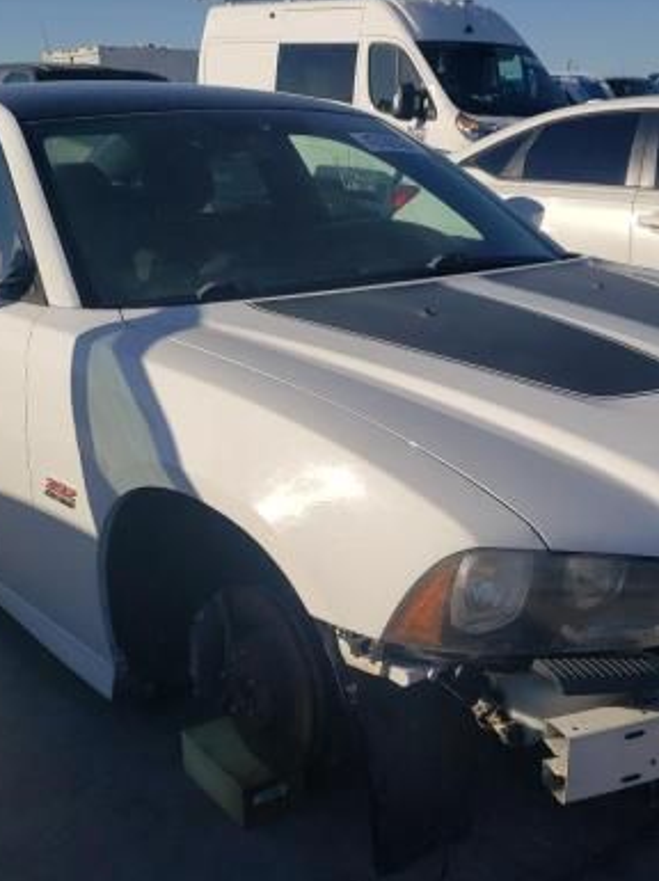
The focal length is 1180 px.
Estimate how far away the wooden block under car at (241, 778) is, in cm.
271.5
